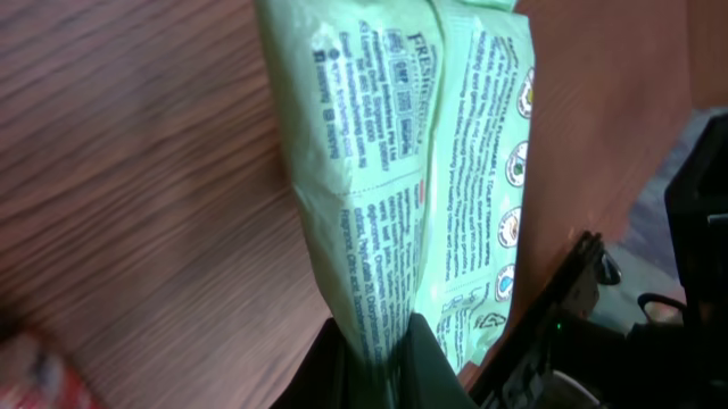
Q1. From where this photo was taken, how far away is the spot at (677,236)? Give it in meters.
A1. Estimated at 0.242 m.

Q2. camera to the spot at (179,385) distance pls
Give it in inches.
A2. Close to 8.5 in.

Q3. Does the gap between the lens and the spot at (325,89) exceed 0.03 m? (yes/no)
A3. yes

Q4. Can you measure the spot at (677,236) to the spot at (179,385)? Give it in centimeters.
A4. 32.8 cm or so.

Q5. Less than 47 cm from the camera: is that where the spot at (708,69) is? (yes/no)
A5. no

